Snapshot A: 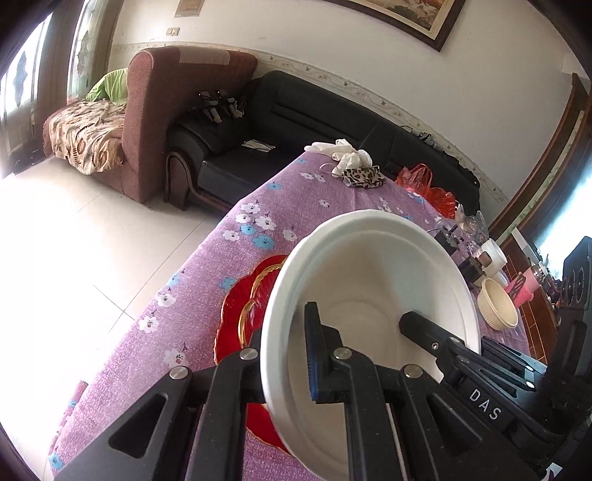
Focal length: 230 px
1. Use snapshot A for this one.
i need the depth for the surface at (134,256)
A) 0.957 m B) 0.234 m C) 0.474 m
A)
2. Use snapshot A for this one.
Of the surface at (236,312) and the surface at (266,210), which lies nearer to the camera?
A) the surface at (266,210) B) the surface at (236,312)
B)
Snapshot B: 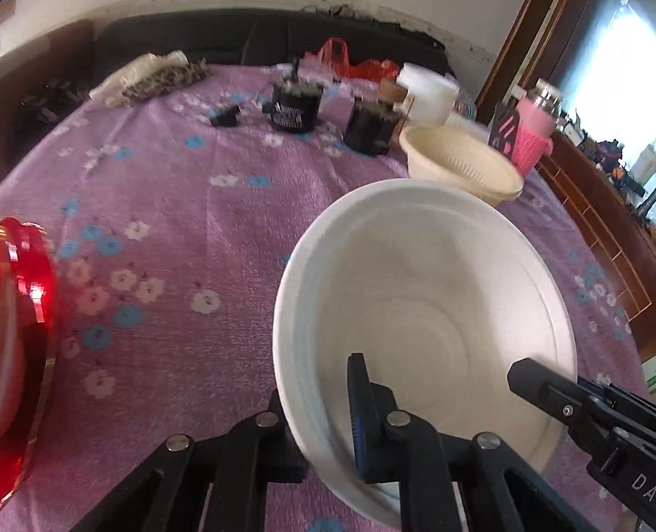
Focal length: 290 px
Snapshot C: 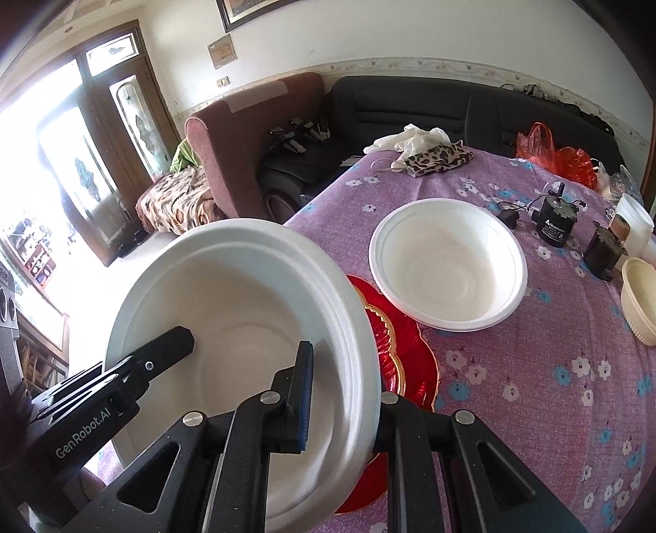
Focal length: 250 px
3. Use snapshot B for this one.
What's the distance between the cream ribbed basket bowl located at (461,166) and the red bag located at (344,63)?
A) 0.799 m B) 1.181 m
A)
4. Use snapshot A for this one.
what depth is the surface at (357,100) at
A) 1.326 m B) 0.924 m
A)
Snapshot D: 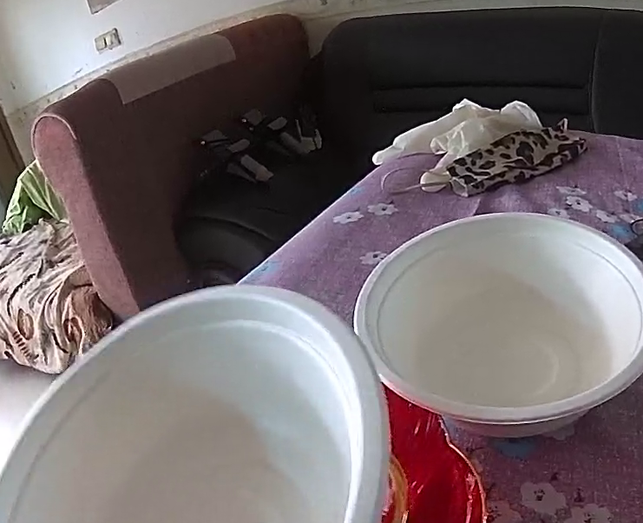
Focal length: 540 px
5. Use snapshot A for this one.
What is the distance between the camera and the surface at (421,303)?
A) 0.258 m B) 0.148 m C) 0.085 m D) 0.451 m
B)
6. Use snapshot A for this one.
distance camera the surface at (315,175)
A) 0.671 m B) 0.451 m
B)
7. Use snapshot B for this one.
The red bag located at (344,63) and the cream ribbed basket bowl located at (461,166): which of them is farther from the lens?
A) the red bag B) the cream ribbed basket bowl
A)
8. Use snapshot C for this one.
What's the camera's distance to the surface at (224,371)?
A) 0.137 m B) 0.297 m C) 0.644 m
A)
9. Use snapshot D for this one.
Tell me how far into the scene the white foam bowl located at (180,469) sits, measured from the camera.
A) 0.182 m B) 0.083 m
A)
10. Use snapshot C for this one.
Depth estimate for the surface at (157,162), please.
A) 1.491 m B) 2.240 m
B)
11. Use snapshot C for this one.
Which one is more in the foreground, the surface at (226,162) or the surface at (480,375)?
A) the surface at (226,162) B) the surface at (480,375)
B)
